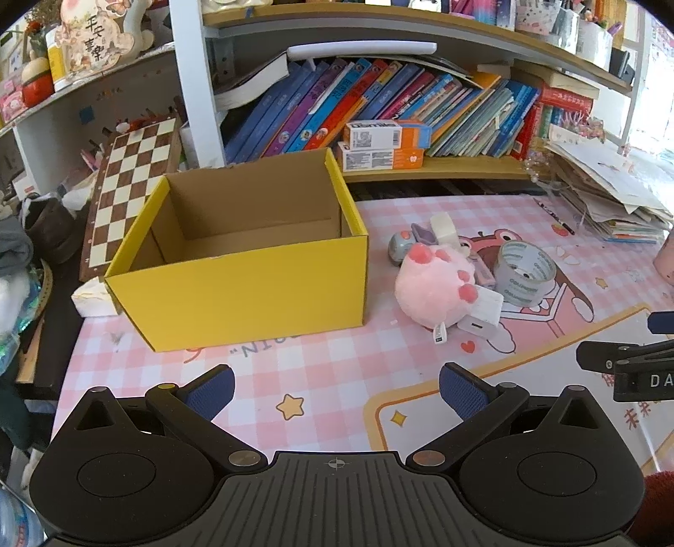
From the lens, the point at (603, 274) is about 38.4 cm away.
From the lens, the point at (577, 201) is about 50.7 cm away.
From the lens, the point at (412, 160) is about 50.7 cm away.
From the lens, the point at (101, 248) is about 35.3 cm away.
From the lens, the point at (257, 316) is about 29.1 cm away.
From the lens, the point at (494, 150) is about 57.7 cm away.
